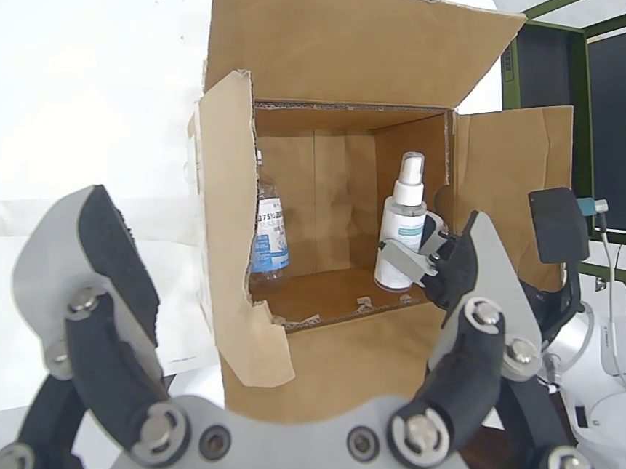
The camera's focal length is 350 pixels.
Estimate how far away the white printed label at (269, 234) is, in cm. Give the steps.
True size ≈ 9.2 cm
Opposite edges: (269, 198), (269, 270)
Apparent size = 270 - 198 = 72 px
Depth = focal length × true size / apparent size = 350 × 9.2 / 72 = 44.7 cm
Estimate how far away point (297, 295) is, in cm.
44.4
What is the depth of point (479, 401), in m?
0.069
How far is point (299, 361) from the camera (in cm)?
34.3
